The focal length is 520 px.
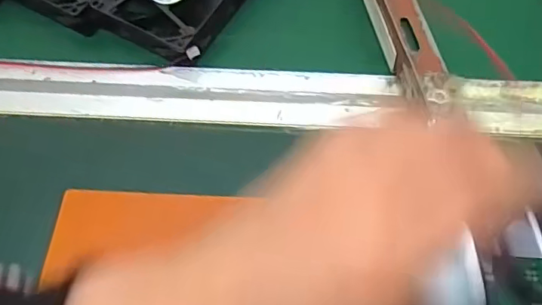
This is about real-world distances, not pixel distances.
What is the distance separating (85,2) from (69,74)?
0.168 feet

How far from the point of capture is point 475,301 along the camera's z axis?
18.2cm

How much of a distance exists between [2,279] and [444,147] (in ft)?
0.594

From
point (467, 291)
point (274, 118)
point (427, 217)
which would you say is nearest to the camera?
point (427, 217)

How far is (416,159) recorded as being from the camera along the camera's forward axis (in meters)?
0.169

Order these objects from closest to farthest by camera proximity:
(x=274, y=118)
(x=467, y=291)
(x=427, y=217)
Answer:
1. (x=427, y=217)
2. (x=467, y=291)
3. (x=274, y=118)

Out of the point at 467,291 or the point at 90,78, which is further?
the point at 90,78

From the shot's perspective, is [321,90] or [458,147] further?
[321,90]

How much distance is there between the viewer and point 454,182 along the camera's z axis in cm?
16.3

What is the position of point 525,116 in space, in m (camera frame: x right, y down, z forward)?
(0.169, -0.024, 0.327)

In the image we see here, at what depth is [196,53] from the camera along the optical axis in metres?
0.361

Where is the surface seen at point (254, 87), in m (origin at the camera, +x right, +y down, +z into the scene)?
(-0.010, -0.045, 0.353)

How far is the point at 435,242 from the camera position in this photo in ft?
0.527

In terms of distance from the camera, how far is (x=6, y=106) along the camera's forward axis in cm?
36.1

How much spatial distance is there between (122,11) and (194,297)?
0.819ft

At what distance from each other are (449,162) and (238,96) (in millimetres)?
209

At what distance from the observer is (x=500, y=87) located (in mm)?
336

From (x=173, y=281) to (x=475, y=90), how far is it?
0.246 metres

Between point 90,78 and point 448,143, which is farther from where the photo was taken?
point 90,78

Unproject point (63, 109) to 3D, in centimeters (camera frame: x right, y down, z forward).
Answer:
(-13.4, -2.9, 34.8)

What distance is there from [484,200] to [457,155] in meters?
0.016

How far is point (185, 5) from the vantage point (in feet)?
1.193

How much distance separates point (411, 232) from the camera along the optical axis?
0.158 m
